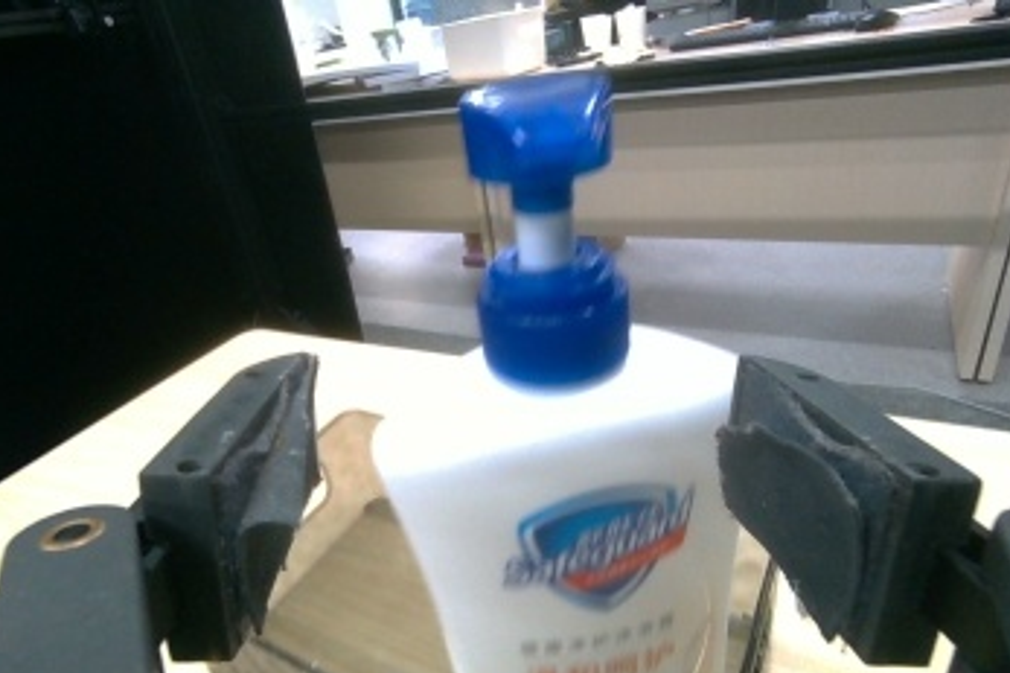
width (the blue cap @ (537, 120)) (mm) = 29
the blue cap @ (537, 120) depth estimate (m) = 0.12
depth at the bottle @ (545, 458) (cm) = 15
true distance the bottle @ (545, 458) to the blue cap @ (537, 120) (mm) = 74
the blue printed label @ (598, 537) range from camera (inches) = 6
